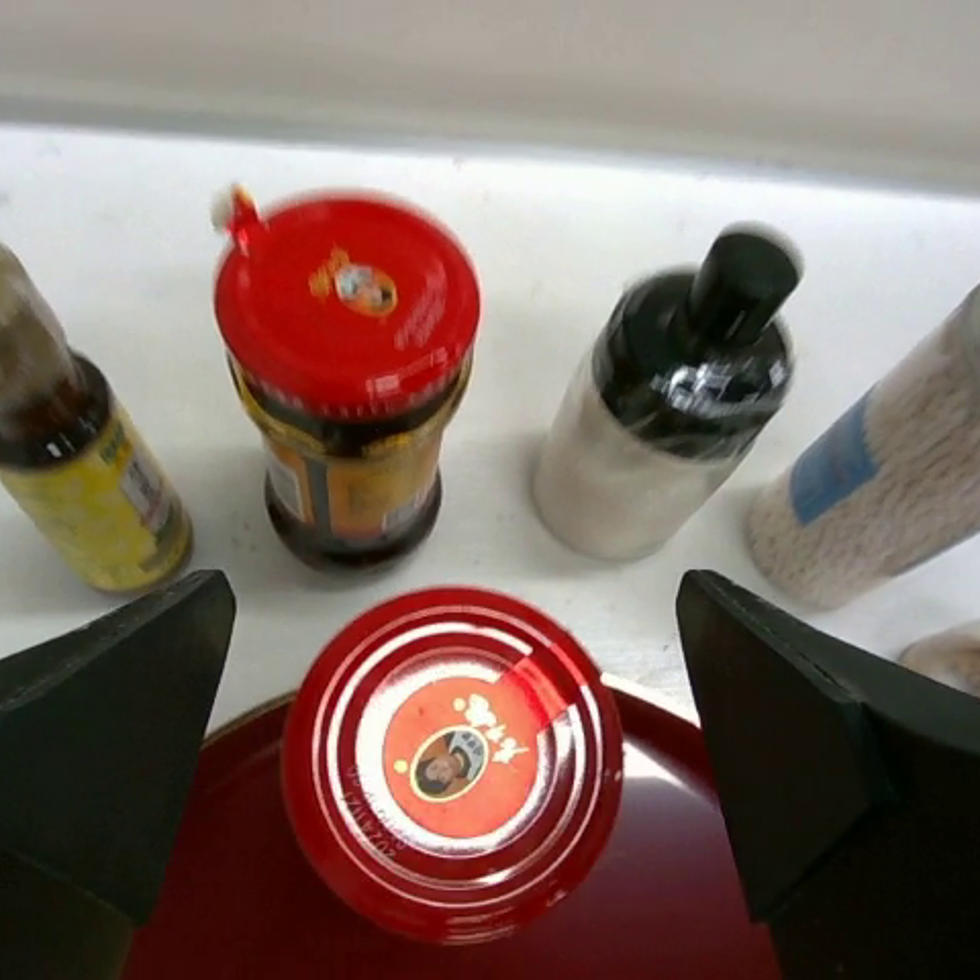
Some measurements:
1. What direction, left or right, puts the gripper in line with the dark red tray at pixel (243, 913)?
left
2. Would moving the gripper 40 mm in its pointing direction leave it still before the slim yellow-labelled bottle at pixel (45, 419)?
yes
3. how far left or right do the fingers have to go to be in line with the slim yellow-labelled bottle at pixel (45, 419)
left by 101 mm
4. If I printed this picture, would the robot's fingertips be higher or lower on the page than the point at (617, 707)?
higher
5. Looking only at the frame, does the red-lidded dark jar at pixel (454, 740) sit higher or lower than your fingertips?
lower
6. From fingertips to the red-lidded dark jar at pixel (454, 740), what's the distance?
30 mm
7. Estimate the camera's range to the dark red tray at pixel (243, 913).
253 mm
